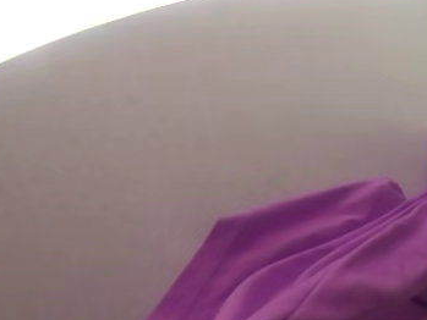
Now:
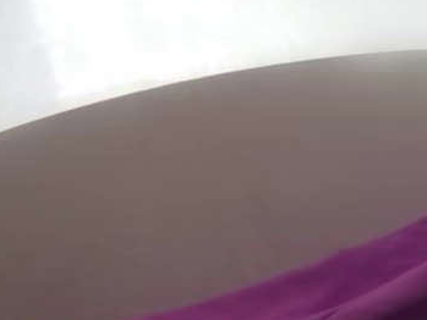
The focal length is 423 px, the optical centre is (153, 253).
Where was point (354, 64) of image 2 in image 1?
out of view
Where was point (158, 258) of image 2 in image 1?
[151, 106]
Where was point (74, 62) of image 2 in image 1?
[65, 5]
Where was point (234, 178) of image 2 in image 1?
[189, 63]
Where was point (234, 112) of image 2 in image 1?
[185, 27]
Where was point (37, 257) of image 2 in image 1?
[77, 114]
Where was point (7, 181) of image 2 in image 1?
[45, 78]
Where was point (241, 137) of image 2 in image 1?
[191, 40]
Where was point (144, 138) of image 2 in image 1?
[130, 45]
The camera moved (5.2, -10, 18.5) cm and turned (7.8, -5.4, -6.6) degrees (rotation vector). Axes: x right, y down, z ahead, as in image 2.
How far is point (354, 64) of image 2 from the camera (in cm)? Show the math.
Match in image 1: out of view, so can't triangulate
Depth by eye: about 38.1 cm
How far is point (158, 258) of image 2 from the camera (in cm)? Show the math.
Match in image 1: (151, 106)
Lens distortion: too large to triangulate
Depth by eye: about 27.1 cm
